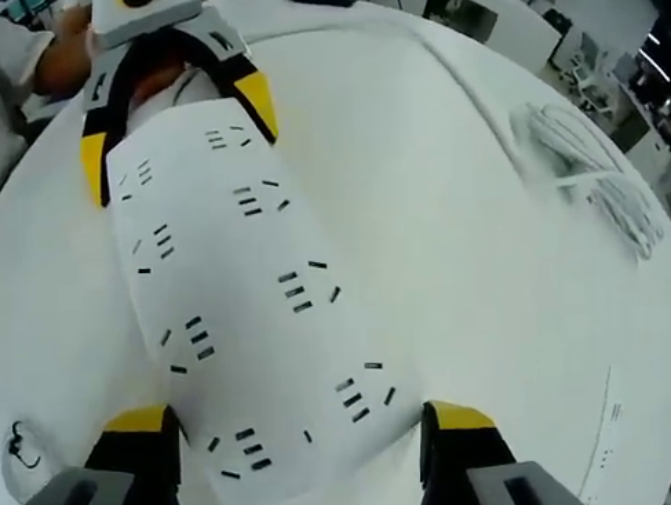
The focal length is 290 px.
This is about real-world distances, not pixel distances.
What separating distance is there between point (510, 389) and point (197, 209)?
191 mm

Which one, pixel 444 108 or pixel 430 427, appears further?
pixel 444 108

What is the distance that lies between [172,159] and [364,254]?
0.110 metres

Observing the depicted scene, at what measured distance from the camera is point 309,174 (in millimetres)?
169

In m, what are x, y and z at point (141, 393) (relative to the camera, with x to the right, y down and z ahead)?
(-0.094, 0.068, 0.106)

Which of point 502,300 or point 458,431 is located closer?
point 458,431

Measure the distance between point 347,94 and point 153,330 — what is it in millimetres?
210

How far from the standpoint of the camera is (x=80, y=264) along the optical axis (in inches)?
4.97

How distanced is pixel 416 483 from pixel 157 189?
19.4 cm

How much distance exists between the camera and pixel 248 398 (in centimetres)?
9.3

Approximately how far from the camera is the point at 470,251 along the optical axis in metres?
0.164

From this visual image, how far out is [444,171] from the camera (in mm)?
188

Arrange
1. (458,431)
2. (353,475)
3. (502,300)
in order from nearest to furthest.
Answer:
(458,431) → (353,475) → (502,300)

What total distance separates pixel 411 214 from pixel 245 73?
0.138 m

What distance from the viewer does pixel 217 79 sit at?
0.539ft

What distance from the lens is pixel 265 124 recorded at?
16.3 cm

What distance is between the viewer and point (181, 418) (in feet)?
0.286

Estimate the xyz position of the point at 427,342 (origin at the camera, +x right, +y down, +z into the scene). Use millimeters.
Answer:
(48, 45, 138)

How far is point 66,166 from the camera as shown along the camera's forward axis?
0.504 ft

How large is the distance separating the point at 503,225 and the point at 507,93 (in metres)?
0.221

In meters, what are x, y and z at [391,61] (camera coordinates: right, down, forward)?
(0.062, -0.194, 0.246)

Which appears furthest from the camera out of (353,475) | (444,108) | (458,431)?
(444,108)
